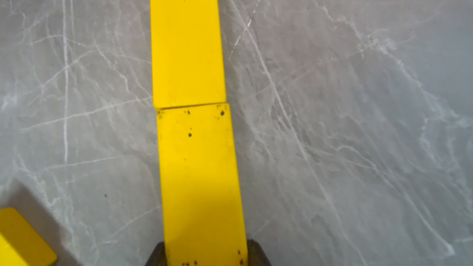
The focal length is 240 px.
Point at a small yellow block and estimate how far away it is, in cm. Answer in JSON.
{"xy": [203, 217], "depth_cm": 8.9}
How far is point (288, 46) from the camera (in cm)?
11.8
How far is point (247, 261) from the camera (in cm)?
8.6
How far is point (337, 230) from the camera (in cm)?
10.2
